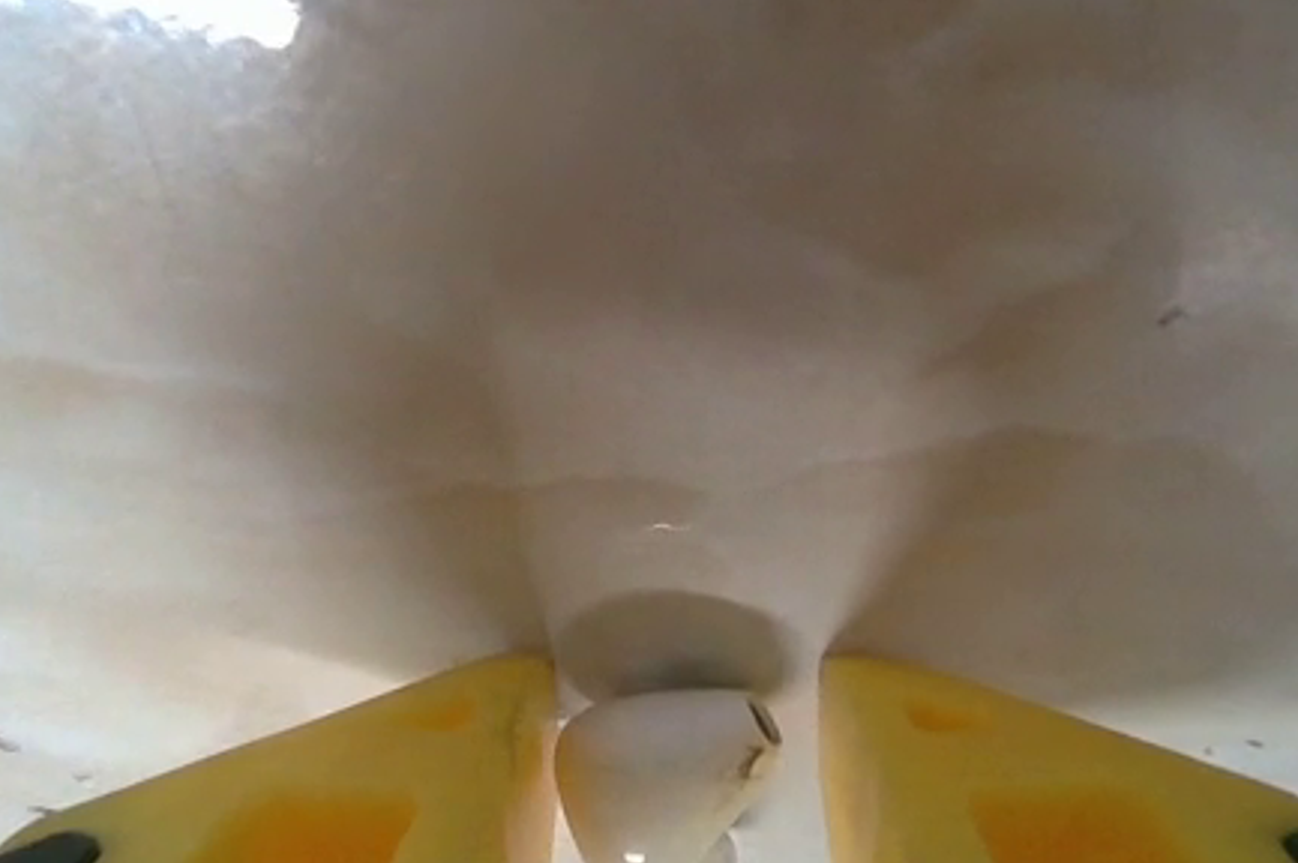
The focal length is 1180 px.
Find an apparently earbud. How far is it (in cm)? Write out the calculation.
Location: (657, 768)
Edges: (575, 829), (764, 782)
Apparent span = sqrt((764 - 575)**2 + (829 - 782)**2) = 195 px
Physical span ~ 1.5 cm
Distance = focal length * physical span / apparent span = 1180 * 1.5 / 195 = 9.1 cm
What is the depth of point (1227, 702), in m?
0.089
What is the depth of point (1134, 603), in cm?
8.2
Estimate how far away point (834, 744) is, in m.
0.088
